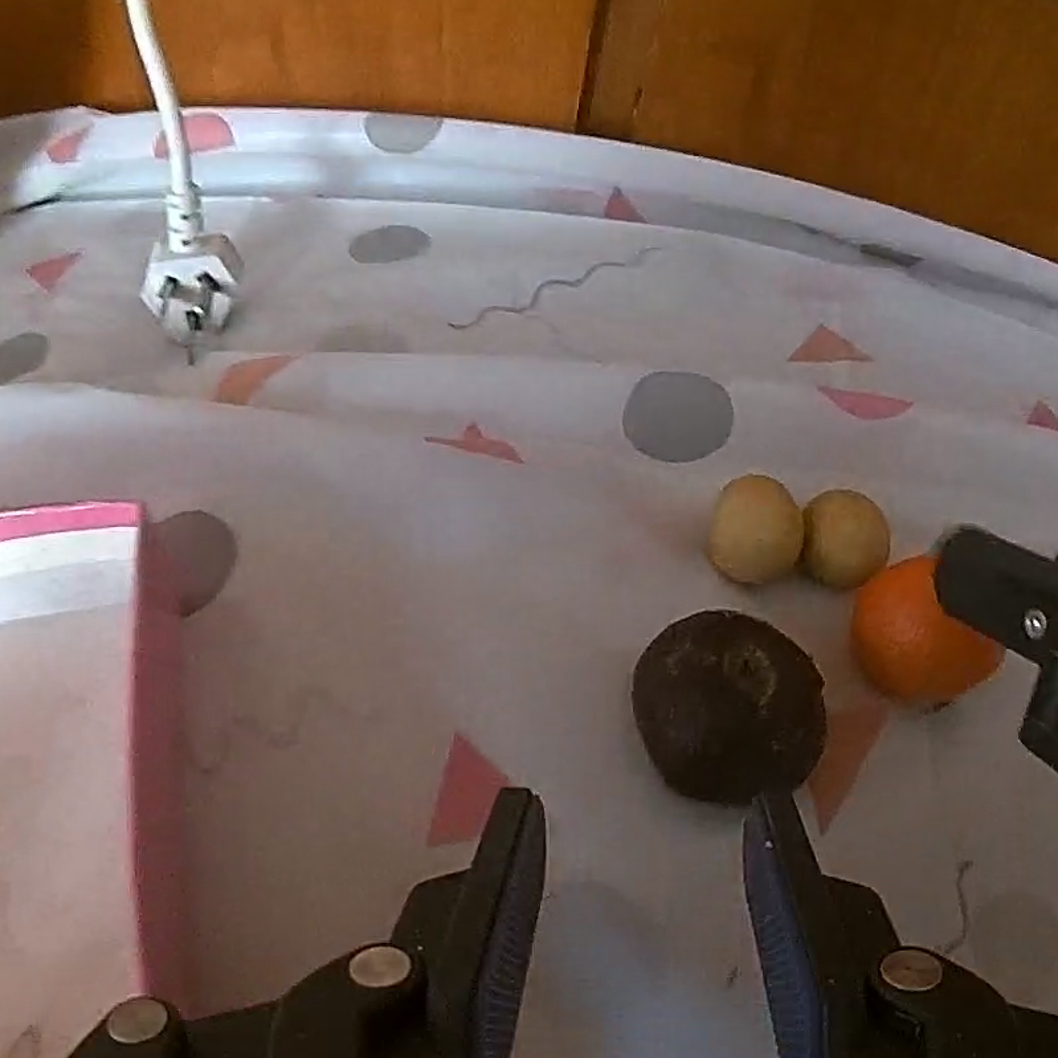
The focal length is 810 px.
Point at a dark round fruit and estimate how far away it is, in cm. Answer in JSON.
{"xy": [723, 693], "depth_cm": 16.3}
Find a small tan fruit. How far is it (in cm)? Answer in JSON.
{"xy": [752, 543], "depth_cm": 20.0}
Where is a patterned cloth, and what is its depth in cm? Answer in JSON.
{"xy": [473, 412], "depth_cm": 21.2}
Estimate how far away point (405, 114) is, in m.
0.272
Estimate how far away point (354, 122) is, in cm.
26.4
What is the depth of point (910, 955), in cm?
7.8
